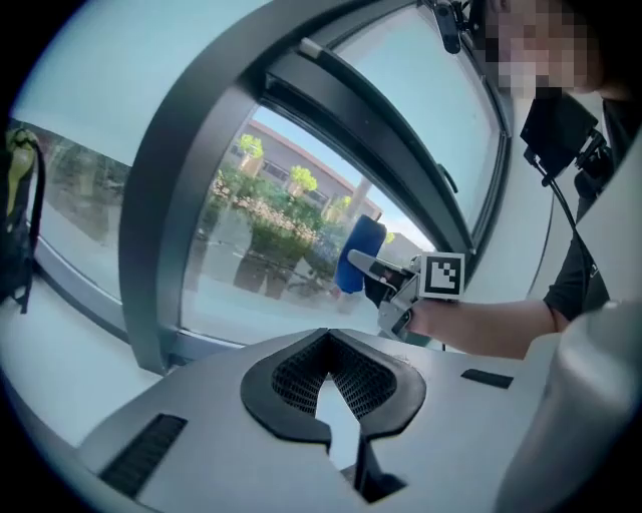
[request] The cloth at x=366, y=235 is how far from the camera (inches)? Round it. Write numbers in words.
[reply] Eleven inches.
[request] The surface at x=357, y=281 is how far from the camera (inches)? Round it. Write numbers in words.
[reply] Eleven inches.
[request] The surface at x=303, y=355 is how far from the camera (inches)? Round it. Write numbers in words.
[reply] Three inches.
